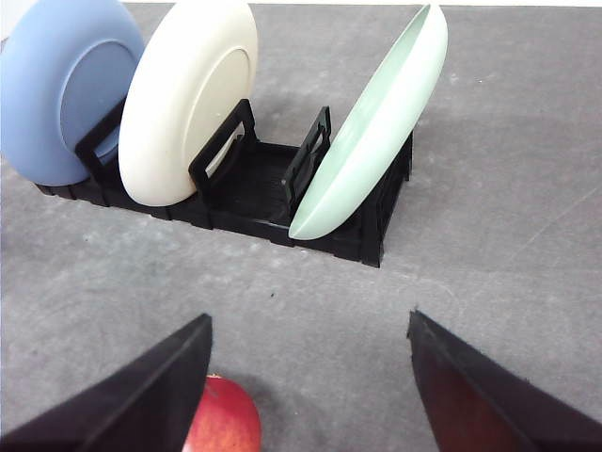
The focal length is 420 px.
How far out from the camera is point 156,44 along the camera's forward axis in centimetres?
28.5

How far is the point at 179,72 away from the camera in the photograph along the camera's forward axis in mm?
296

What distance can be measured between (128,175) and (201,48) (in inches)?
4.26

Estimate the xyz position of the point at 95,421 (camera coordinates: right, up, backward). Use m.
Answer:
(-0.036, -0.033, -0.072)

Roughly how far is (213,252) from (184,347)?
0.982 feet

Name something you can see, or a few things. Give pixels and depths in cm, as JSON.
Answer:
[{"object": "plate", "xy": [187, 99], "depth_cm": 31.3}, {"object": "pomegranate", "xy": [221, 418], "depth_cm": 23.5}, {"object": "rack", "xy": [253, 193], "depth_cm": 43.3}]

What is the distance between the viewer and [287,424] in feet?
0.951

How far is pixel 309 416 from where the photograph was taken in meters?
0.291

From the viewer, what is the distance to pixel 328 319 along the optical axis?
0.334 metres

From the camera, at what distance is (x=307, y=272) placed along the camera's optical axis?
36.6cm

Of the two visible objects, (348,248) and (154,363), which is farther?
(348,248)

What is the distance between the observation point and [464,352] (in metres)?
0.098

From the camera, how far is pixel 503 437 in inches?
2.93

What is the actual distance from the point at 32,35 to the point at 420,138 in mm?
359

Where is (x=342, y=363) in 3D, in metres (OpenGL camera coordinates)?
(0.025, -0.101, -0.311)

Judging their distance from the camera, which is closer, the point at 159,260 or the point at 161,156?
the point at 161,156

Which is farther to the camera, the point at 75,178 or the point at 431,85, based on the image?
the point at 75,178

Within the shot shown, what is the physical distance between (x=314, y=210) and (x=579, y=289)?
21.2 cm
